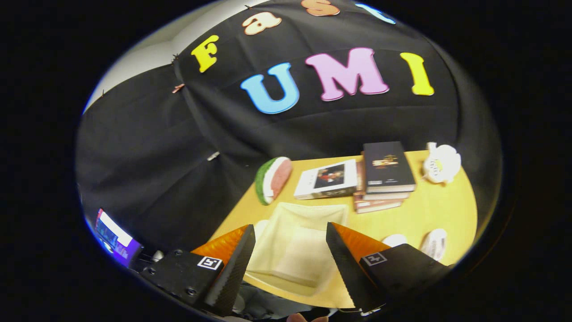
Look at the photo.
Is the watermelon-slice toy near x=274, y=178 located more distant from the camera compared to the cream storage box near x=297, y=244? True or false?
true

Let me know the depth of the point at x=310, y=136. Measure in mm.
I'd estimate 815 mm.

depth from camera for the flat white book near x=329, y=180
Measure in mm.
I'd say 566 mm.

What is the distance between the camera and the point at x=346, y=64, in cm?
I'd say 48.4 cm.

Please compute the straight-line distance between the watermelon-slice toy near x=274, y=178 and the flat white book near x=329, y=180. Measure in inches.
Best guess: 9.5 in.

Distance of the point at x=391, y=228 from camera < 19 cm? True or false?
false

